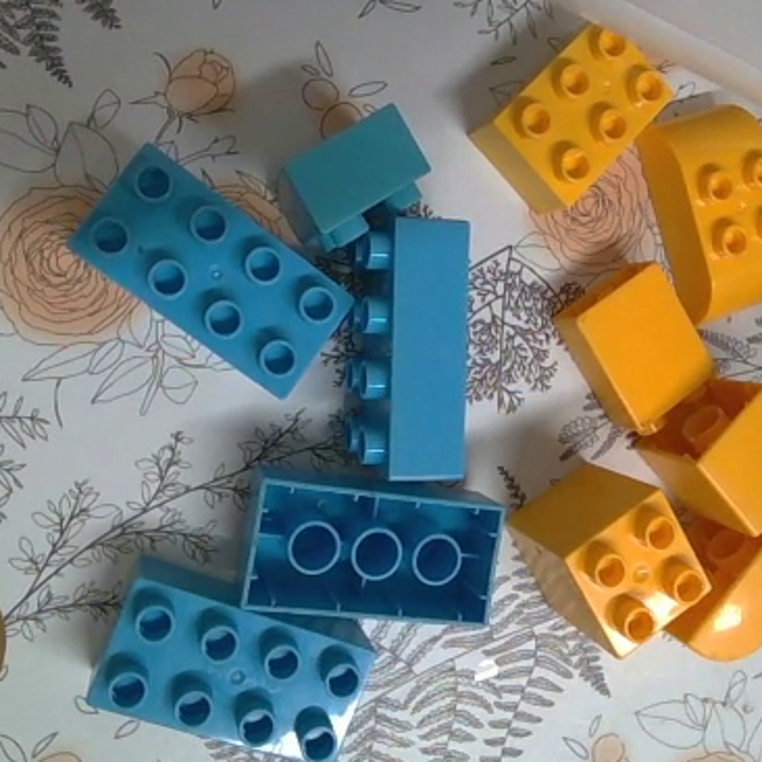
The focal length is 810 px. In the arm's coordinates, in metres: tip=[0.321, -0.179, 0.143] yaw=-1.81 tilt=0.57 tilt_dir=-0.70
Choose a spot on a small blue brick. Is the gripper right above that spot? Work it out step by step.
Small blue brick: pixel (200, 665)
Spot straight below the gripper: (273, 463)
Error right in the picture ≈ -0.017 m
Error up in the picture ≈ -0.047 m
Picture right, in the arm's axes = (cos(yaw), sin(yaw)) = (cos(-1.81), sin(-1.81)) = (-0.237, -0.972)
Picture up, in the arm's axes = (-sin(yaw), cos(yaw)) = (0.972, -0.237)
Move = error right * picture right + error up * picture up = -0.017 * (-0.237, -0.972) + (-0.047) * (0.972, -0.237) = (-0.042, 0.028) m
Goal = tip + move = (0.321, -0.179) + (-0.042, 0.028) = (0.279, -0.151) m
Distance to move = sqrt((-0.042)^2 + 0.028^2) = 0.050 m
Lined up (within 0.02 m)? 0.050 >= 0.02, so no
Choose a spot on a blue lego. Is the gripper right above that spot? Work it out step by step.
Blue lego: pixel (367, 165)
Spot straight below the gripper: (273, 463)
Error right in the picture ≈ 0.021 m
Error up in the picture ≈ 0.072 m
Picture right, in the arm's axes = (cos(yaw), sin(yaw)) = (cos(-1.81), sin(-1.81)) = (-0.237, -0.972)
Picture up, in the arm's axes = (-sin(yaw), cos(yaw)) = (0.972, -0.237)
Move = error right * picture right + error up * picture up = 0.021 * (-0.237, -0.972) + 0.072 * (0.972, -0.237) = (0.065, -0.037) m
Goal = tip + move = (0.321, -0.179) + (0.065, -0.037) = (0.386, -0.216) m
Distance to move = sqrt(0.065^2 + (-0.037)^2) = 0.075 m
Lined up (within 0.02 m)? 0.075 >= 0.02, so no
